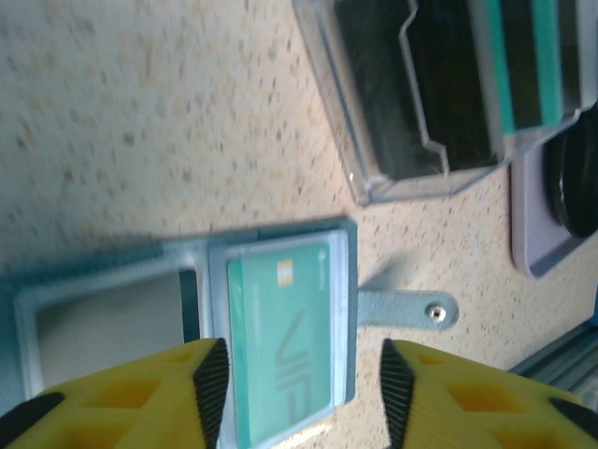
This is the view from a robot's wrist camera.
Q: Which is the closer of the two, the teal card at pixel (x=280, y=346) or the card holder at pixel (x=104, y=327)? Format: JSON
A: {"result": "card holder"}
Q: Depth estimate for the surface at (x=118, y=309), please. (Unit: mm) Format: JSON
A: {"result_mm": 124}
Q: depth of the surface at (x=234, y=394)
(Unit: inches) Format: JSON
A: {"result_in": 6.0}
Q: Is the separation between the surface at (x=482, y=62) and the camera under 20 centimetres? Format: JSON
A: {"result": true}
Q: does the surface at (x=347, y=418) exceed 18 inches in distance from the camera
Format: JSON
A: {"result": false}
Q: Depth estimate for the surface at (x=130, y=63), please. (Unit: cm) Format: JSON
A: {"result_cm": 12.5}
